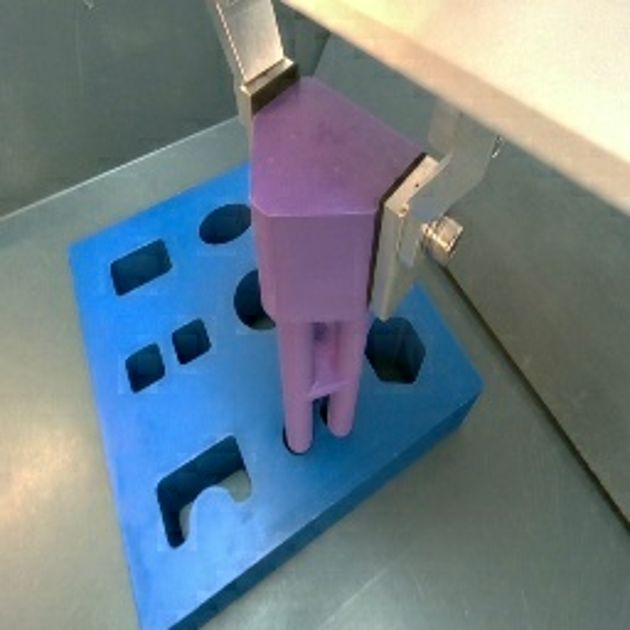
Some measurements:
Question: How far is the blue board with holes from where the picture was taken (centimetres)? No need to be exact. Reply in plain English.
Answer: Around 22 centimetres.

